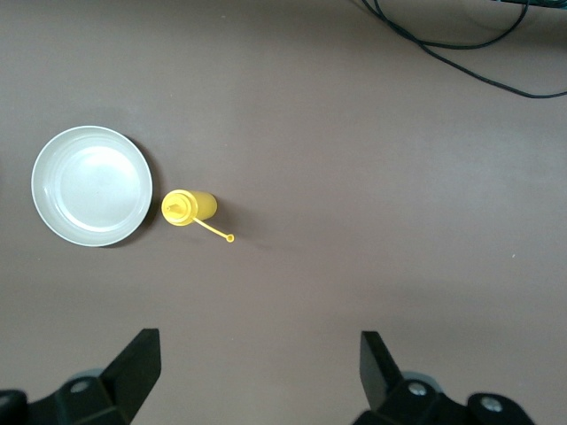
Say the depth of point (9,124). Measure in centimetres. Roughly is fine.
58
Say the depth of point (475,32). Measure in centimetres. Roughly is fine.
58
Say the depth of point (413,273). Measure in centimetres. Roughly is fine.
60
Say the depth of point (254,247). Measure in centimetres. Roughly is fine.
59
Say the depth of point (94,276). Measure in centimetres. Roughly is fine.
59
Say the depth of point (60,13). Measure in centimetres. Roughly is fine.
57
